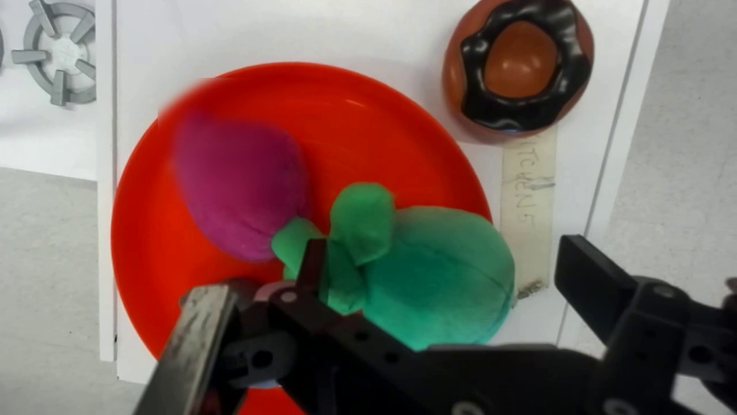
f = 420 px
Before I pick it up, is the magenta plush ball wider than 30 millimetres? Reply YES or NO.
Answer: YES
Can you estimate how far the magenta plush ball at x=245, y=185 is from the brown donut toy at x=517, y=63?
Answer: 121 millimetres
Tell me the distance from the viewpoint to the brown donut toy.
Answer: 171 millimetres
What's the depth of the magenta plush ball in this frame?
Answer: 171 millimetres
